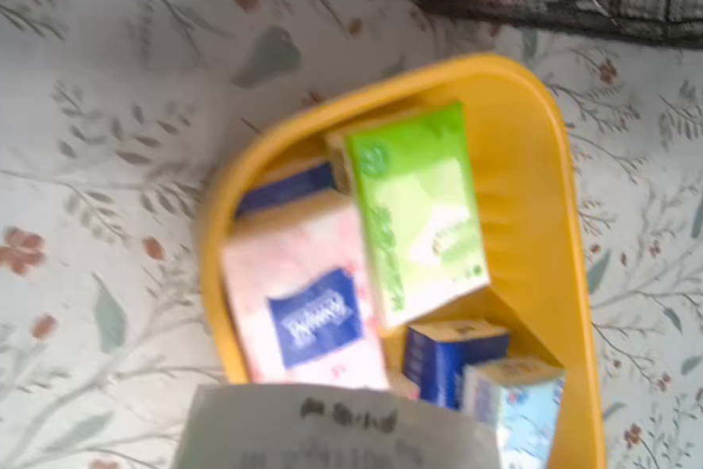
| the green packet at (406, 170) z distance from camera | 19.4 cm. |
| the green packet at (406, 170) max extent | 7.1 cm. |
